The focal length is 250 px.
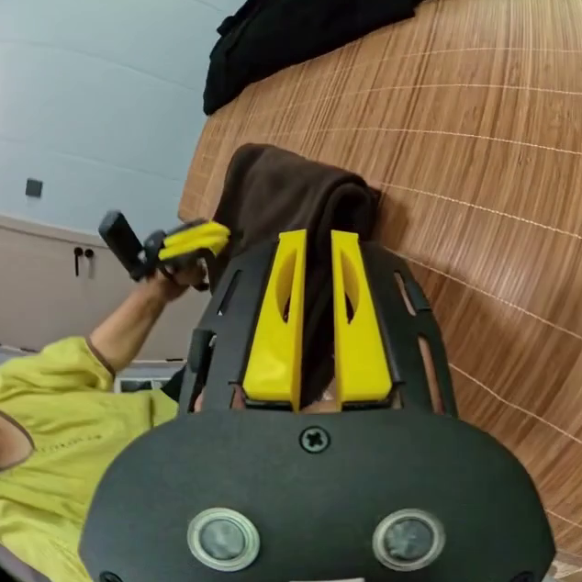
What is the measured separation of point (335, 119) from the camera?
1.054 feet

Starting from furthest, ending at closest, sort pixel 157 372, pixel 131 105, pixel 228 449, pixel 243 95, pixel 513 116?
pixel 157 372 > pixel 131 105 > pixel 243 95 > pixel 513 116 > pixel 228 449

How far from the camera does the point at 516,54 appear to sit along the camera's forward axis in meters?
0.110

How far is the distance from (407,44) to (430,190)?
9.06 inches

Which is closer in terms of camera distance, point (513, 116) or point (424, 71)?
point (513, 116)

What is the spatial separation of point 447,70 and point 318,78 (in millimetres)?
267

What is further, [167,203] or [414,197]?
[167,203]

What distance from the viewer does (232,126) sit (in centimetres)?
66.8

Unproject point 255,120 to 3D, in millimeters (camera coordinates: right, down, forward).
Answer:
(-100, -420, 543)

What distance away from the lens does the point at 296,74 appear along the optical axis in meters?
0.418

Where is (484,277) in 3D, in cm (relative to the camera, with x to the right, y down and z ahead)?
(16.2, -0.5, 17.5)

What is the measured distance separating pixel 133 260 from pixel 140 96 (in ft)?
4.671

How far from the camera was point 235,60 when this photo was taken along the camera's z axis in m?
0.508

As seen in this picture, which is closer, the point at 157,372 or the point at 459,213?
the point at 459,213

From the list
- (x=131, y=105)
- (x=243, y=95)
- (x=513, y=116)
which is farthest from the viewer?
(x=131, y=105)

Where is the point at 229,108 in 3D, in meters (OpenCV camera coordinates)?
(-0.225, -0.598, 0.702)

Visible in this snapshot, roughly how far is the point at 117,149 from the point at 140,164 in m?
0.176

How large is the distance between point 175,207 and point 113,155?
1.724ft

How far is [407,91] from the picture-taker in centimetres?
22.2

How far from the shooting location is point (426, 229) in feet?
0.718

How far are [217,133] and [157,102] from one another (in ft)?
2.843

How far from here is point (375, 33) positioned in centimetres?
24.7

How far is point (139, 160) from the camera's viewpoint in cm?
126.9
